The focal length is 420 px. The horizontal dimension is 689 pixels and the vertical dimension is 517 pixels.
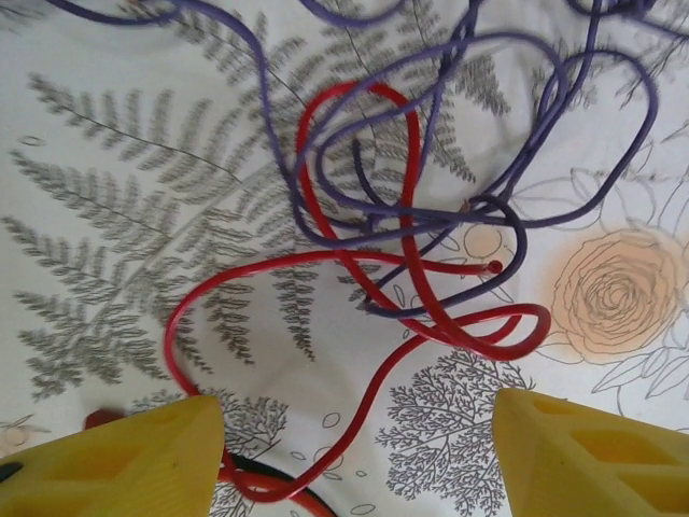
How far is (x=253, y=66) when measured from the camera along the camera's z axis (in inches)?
4.10

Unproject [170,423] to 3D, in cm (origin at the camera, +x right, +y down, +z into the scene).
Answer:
(-3.3, 3.1, 7.7)

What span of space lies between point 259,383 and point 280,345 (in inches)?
0.55

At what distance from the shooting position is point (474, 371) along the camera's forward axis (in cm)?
12.5

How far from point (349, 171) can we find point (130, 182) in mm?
58

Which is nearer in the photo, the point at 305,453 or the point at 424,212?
the point at 424,212

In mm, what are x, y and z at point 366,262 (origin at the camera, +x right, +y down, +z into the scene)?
(5, 1, 117)

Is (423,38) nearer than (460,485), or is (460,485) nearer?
(423,38)

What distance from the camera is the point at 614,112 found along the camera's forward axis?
0.357ft

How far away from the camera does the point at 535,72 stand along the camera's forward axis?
0.106 m

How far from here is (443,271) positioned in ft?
0.384

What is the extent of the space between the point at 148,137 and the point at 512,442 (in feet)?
0.363

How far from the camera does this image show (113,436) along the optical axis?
73 millimetres

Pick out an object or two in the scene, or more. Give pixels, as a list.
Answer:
- red wire (409, 183)
- purple wires (266, 102)

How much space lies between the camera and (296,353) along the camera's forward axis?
0.402ft

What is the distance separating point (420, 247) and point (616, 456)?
0.063 metres

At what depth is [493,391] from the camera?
0.416 feet
